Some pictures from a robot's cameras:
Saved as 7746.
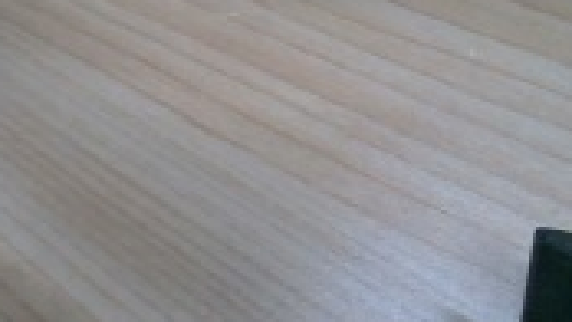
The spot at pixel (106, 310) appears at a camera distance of 103 mm.
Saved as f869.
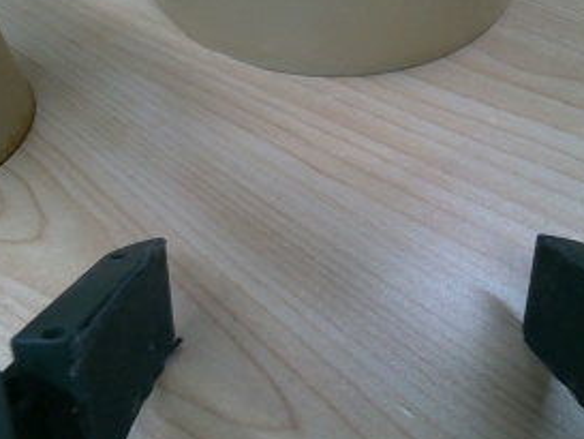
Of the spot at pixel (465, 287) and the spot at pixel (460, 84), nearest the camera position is the spot at pixel (465, 287).
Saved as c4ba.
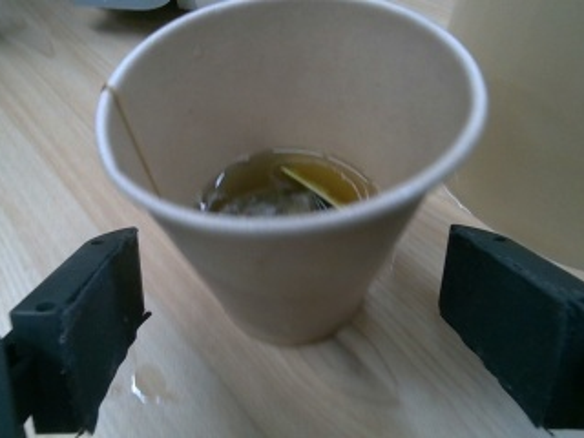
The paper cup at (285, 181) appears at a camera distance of 128 mm.
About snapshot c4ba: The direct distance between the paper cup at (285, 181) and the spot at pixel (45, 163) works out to 127 mm.
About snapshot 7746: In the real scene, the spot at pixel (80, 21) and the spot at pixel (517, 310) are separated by 91 mm, point to point.
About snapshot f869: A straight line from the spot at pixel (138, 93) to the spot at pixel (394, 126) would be 76 mm long.
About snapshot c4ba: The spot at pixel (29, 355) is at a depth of 53 mm.
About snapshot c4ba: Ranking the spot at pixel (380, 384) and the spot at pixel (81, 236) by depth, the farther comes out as the spot at pixel (81, 236).
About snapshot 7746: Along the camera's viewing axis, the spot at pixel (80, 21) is 134 mm out.
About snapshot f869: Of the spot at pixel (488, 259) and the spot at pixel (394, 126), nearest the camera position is the spot at pixel (488, 259).
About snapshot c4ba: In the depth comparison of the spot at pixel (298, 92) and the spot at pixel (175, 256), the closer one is the spot at pixel (298, 92).
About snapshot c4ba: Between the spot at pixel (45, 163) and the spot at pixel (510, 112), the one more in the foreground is the spot at pixel (510, 112).
